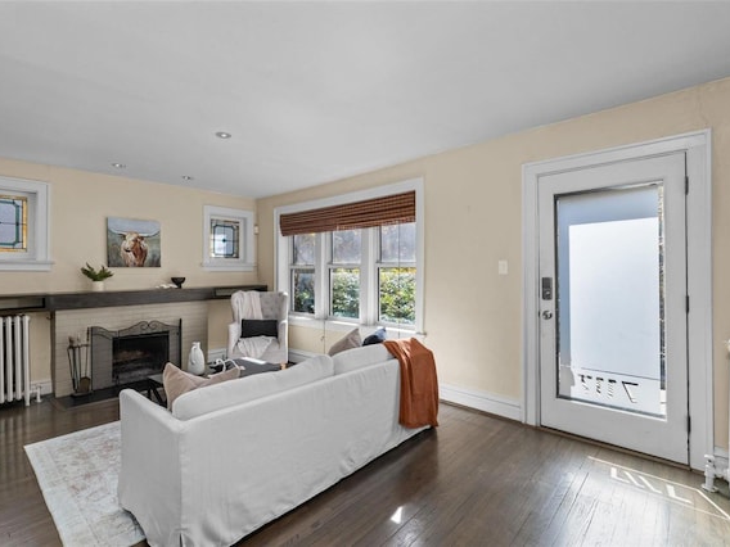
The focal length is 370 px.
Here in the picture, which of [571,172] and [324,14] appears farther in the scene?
[571,172]

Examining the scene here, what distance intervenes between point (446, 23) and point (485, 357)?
103 inches

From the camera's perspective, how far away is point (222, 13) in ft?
5.42

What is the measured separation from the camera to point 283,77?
2213mm

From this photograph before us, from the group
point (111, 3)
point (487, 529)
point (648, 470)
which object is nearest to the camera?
point (111, 3)

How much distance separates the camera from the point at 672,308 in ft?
8.38

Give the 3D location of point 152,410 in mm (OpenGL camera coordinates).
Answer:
(-1005, -645, -1735)

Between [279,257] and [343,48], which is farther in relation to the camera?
[279,257]

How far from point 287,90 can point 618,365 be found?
3003 mm

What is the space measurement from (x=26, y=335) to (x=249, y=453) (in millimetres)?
3212

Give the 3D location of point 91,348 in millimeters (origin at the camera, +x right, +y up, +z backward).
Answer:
(-2995, -823, -4013)

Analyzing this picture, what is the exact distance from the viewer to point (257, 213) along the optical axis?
5.80 metres

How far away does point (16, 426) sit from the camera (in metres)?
3.03

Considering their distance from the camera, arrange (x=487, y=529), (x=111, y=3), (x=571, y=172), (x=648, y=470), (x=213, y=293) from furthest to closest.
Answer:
(x=213, y=293)
(x=571, y=172)
(x=648, y=470)
(x=487, y=529)
(x=111, y=3)

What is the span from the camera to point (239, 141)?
3301 mm

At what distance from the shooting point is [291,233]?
524 centimetres

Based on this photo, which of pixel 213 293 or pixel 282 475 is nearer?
pixel 282 475

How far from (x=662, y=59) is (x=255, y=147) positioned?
9.76 feet

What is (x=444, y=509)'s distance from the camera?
6.69 ft

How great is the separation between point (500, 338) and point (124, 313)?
13.5 ft

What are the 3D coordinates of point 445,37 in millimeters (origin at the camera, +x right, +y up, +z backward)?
(396, 1171, -1871)

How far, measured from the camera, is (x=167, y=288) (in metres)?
4.59

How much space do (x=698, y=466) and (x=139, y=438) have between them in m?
3.30
